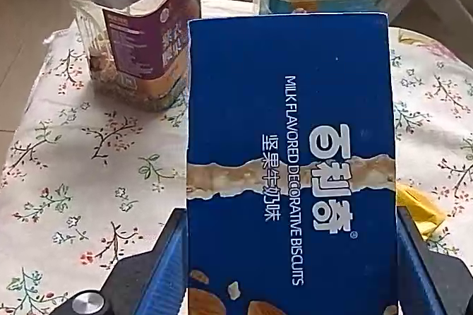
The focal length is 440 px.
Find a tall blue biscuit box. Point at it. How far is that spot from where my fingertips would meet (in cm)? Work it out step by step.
Where the fingertips would meet: pixel (289, 225), depth ≈ 13.1 cm
Tall blue biscuit box: pixel (289, 158), depth ≈ 10.7 cm
Ahead = object depth − fingertip depth = 10.7 − 13.1 = -2.4 cm
Right of the fingertips ≈ 0.0 cm
Down from the fingertips ≈ -2.3 cm
Straight-line distance = √(ahead² + right² + down²) = √((-2.4)² + 0.0² + (-2.3)²) = 3.3 cm
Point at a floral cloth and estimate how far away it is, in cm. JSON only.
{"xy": [93, 181], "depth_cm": 33.1}
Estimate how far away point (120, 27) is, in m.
0.31
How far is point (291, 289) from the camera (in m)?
0.10
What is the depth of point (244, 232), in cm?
10.4
